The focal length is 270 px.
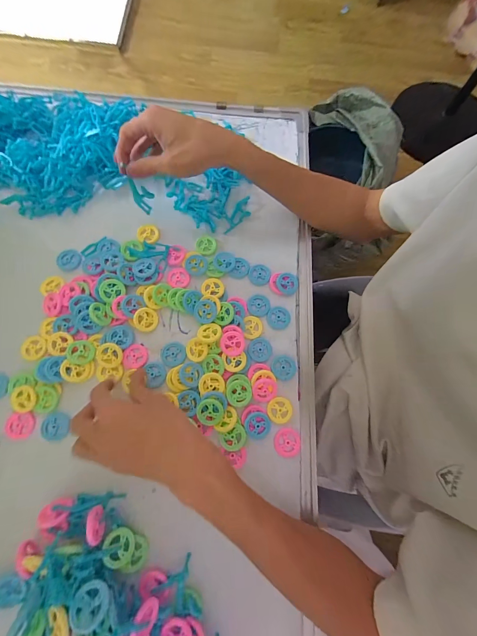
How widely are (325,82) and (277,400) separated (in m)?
1.411

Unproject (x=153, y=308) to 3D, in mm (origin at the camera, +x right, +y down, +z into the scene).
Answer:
(-106, -12, 346)

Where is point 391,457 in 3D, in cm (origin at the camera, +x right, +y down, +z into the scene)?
(20.4, 18.7, 36.7)

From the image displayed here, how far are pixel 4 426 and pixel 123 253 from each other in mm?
243

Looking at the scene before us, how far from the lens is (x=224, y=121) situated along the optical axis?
452mm

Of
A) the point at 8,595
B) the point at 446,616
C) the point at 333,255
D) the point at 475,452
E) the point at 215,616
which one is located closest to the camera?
the point at 446,616

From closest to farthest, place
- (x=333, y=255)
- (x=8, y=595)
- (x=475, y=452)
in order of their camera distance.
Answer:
1. (x=475, y=452)
2. (x=8, y=595)
3. (x=333, y=255)

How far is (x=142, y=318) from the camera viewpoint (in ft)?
1.111

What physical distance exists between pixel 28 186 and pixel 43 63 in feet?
4.183

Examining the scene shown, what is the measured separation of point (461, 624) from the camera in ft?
0.595

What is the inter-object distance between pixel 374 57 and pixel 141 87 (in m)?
1.029

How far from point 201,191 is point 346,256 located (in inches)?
20.43

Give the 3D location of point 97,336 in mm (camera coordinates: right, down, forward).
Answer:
(-174, 22, 339)

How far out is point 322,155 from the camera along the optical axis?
31.33 inches

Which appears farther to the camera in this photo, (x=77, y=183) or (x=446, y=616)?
(x=77, y=183)

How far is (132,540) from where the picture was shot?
0.272 metres

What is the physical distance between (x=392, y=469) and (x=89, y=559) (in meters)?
0.358

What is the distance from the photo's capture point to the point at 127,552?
265mm

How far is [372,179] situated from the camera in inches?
26.14

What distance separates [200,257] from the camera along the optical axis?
37.0 cm

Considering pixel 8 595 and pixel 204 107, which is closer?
pixel 8 595

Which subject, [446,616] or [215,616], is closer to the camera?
[446,616]

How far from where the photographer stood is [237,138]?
0.301m
